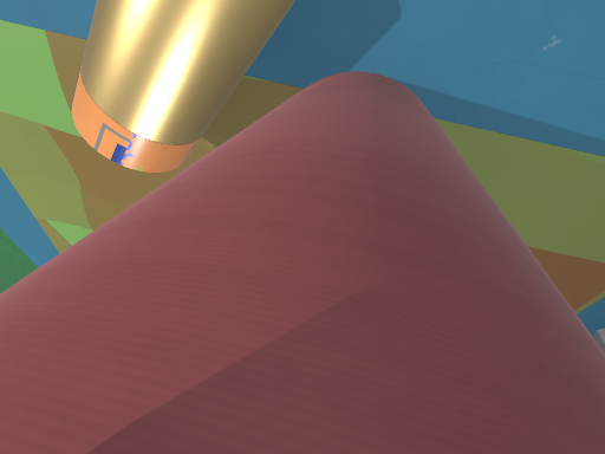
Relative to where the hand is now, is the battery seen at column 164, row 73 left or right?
left
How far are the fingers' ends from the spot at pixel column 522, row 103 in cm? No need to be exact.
9cm
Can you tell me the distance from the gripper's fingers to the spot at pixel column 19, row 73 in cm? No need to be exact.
13cm
